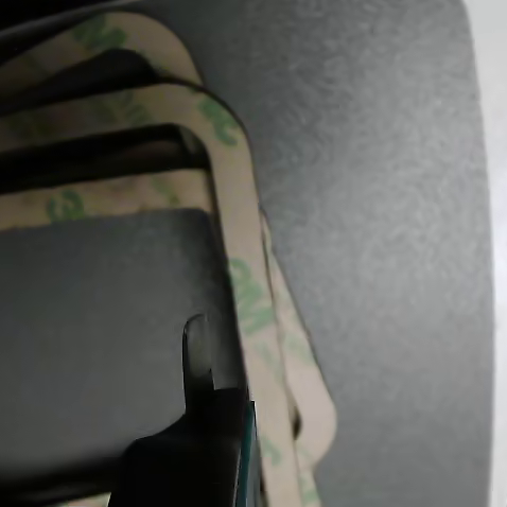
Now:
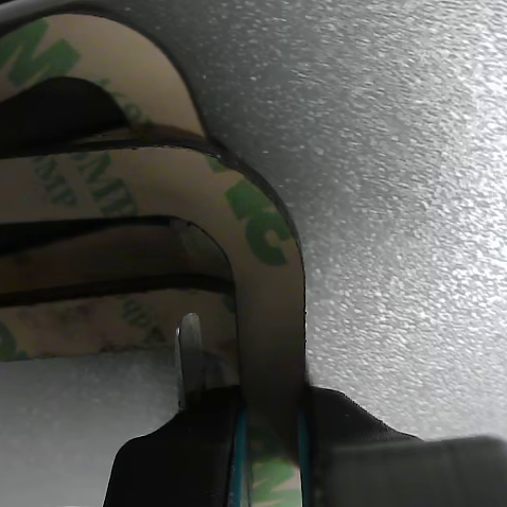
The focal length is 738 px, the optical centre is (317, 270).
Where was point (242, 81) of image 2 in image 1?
[233, 62]
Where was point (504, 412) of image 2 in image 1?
[409, 297]
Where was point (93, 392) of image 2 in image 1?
[123, 270]
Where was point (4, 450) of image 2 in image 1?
[51, 320]
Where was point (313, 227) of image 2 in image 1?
[274, 154]
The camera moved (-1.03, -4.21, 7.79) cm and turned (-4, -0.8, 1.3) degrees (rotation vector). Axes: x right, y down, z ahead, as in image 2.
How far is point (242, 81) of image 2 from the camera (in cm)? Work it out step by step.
Match in image 1: (233, 62)
Lens distortion: too large to triangulate
Estimated depth ≈ 12.7 cm
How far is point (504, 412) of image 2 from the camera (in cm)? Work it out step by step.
Match in image 1: (409, 297)
Lens distortion: too large to triangulate
Estimated depth ≈ 16.6 cm
